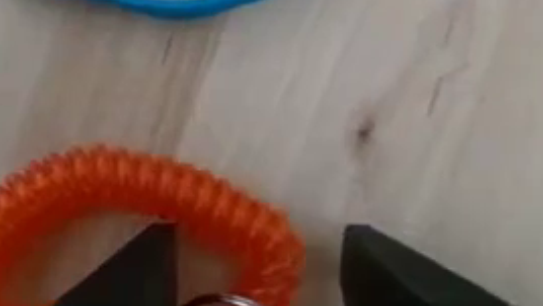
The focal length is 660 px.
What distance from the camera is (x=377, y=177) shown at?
110mm

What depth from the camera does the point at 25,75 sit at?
0.320ft

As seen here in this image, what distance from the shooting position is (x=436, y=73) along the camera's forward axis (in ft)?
0.369

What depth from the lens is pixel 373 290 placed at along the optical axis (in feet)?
0.305

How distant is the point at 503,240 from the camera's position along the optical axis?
11.4 centimetres

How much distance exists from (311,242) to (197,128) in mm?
25

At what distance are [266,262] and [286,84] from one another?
0.095 feet

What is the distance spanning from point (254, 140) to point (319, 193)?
1.3 centimetres

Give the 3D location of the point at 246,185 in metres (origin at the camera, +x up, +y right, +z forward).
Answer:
(-0.005, -0.004, 0.103)

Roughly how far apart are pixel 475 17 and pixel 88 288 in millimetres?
77

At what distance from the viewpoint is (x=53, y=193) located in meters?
0.093

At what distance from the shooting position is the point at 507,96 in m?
0.114

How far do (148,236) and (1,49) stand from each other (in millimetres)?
37

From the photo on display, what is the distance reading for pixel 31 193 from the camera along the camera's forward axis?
9.2 cm

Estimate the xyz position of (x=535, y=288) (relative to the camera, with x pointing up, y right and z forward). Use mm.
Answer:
(-22, 43, 114)

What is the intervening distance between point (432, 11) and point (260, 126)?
0.117 ft

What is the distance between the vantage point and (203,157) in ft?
0.333

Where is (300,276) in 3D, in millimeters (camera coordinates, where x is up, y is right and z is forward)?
(-19, 4, 104)
